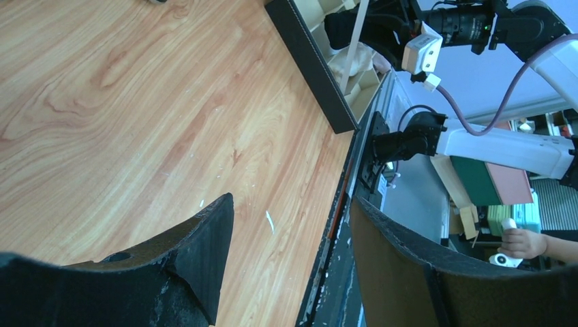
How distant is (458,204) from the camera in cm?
103.0

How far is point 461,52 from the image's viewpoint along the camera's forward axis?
736 millimetres

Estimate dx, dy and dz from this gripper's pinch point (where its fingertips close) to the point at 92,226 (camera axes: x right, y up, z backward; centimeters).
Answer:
(-17.0, -3.4, -9.8)

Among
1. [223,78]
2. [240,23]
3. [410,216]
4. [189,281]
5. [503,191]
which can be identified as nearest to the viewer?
[189,281]

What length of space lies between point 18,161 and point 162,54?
6.58 inches

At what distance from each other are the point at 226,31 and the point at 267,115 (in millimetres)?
123

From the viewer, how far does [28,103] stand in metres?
0.228

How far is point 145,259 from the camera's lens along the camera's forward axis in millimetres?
70

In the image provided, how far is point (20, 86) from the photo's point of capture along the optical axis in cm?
22.6

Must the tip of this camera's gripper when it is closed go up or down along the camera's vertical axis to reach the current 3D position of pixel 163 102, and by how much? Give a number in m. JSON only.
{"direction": "up", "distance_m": 0.085}

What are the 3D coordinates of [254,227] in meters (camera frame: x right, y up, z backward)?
(-0.051, -0.079, -0.378)

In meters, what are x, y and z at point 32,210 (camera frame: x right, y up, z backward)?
(-0.198, -0.033, -0.221)

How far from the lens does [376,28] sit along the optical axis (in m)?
0.492

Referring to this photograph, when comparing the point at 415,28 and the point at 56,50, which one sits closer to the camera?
the point at 56,50

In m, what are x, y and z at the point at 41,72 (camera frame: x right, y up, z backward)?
(-0.206, 0.076, -0.237)

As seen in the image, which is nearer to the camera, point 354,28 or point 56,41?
point 56,41

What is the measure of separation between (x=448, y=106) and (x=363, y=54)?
0.434 metres

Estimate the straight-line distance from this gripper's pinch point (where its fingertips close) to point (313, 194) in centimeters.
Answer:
33.3

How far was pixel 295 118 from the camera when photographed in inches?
18.65

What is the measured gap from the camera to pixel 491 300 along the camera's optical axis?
0.048 m

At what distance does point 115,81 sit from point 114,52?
0.029m

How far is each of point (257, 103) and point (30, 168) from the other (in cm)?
26.1

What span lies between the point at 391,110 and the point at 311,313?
548 mm

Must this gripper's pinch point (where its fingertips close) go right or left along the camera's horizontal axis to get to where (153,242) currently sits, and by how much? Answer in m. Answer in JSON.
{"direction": "left", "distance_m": 0.040}

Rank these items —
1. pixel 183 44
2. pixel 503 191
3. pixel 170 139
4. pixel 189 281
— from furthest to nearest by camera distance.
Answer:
pixel 503 191, pixel 183 44, pixel 170 139, pixel 189 281

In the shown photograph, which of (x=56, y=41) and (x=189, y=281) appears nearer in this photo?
(x=189, y=281)

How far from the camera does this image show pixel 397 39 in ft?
1.569
